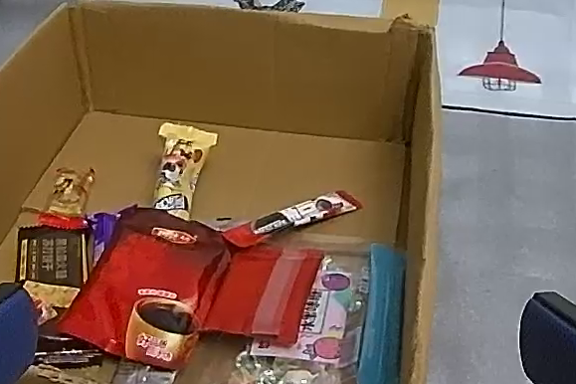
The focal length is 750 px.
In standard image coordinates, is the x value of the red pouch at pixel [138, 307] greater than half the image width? No.
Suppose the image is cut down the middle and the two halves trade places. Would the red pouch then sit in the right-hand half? Yes.
